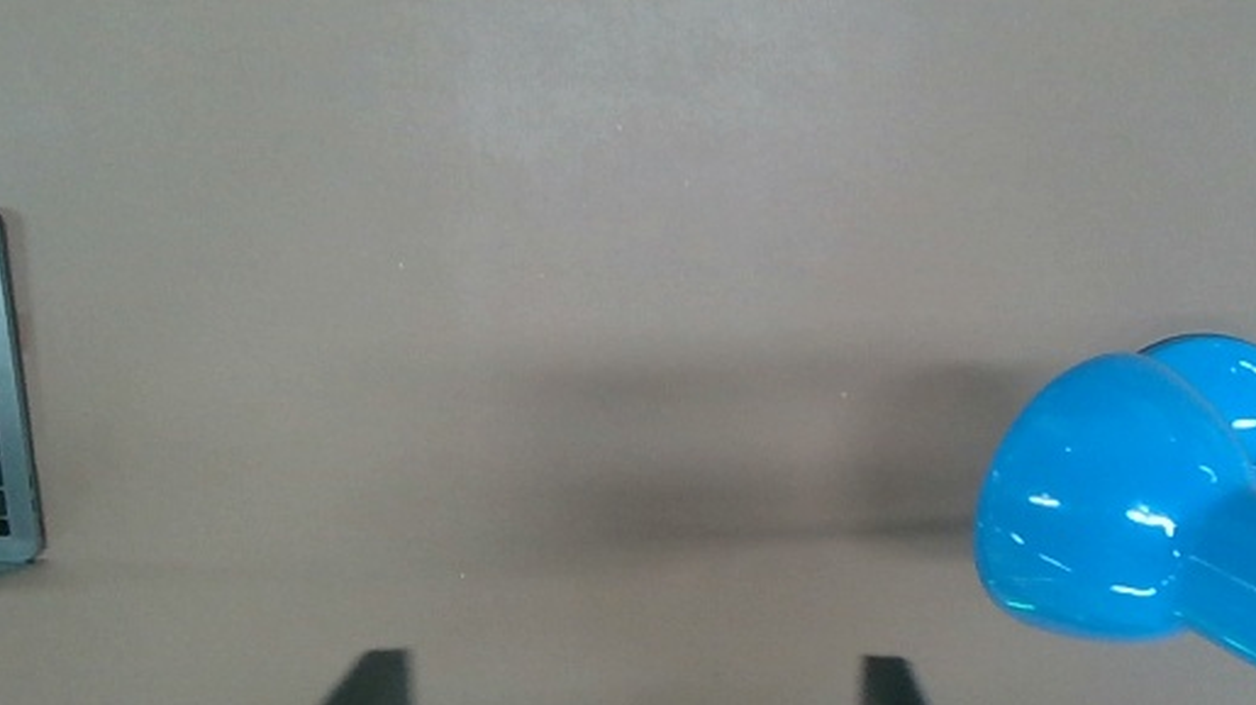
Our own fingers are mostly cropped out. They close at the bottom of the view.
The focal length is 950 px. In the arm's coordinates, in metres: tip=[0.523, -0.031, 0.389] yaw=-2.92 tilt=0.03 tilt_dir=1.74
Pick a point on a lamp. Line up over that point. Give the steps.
Lamp: pixel (1188, 537)
Going straight down, the gripper lands at: (682, 350)
Error right in the picture: about 0.177 m
Error up in the picture: about -0.031 m
Picture right, in the arm's axes = (cos(yaw), sin(yaw)) = (cos(-2.92), sin(-2.92)) = (-0.976, -0.220)
Picture up, in the arm's axes = (-sin(yaw), cos(yaw)) = (0.220, -0.976)
Move = error right * picture right + error up * picture up = 0.177 * (-0.976, -0.220) + (-0.031) * (0.220, -0.976) = (-0.180, -0.009) m
Goal = tip + move = (0.523, -0.031) + (-0.180, -0.009) = (0.343, -0.040) m
Distance to move = sqrt((-0.180)^2 + (-0.009)^2) = 0.180 m
Lined up already (within 0.02 m)? 0.180 >= 0.02, so no
